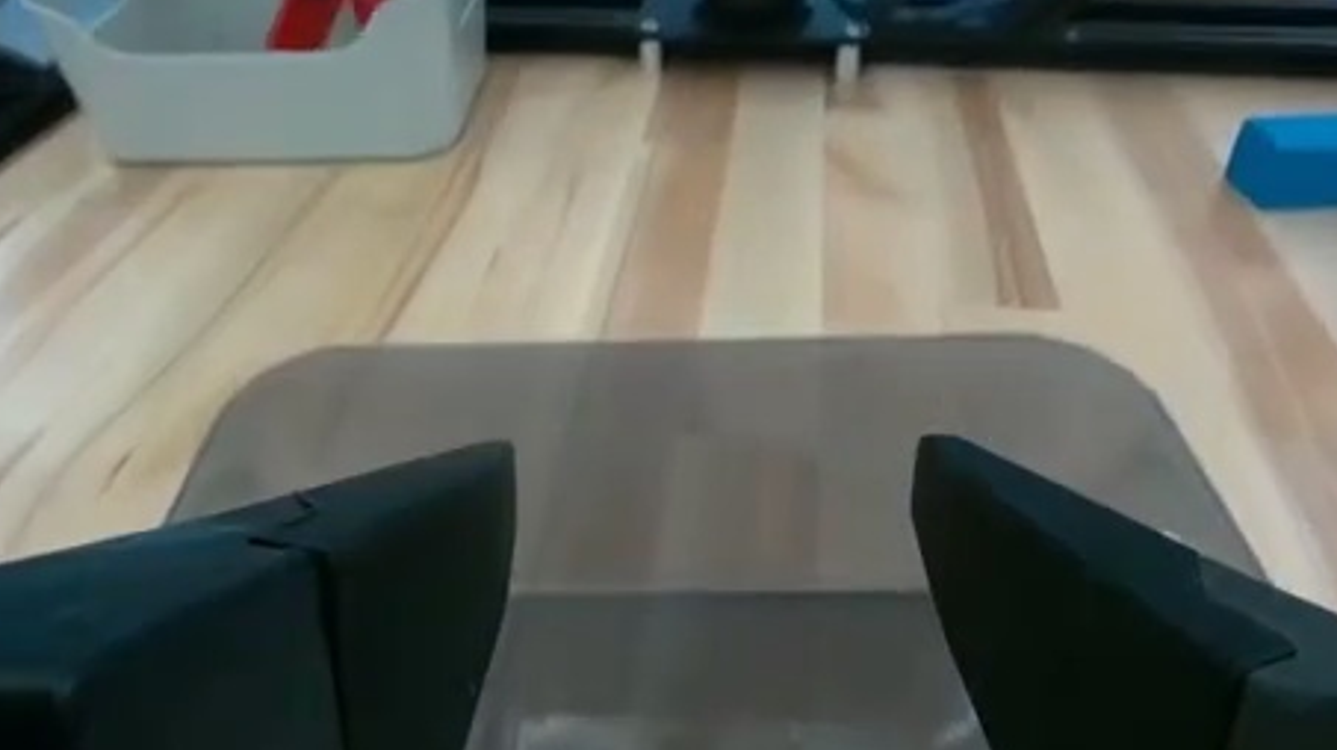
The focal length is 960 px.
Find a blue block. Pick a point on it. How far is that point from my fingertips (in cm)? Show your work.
Where the fingertips would meet: pixel (712, 485), depth ≈ 11.0 cm
Blue block: pixel (1311, 160), depth ≈ 38.6 cm
Ahead = object depth - fingertip depth = 38.6 - 11.0 = 27.6 cm
Right of the fingertips ≈ 27.1 cm
Down from the fingertips ≈ -8.3 cm
Total distance = √(ahead² + right² + down²) = √(27.6² + 27.1² + (-8.3)²) = 39.6 cm
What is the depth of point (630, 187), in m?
0.43
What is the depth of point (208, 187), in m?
0.44
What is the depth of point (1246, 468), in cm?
28.7
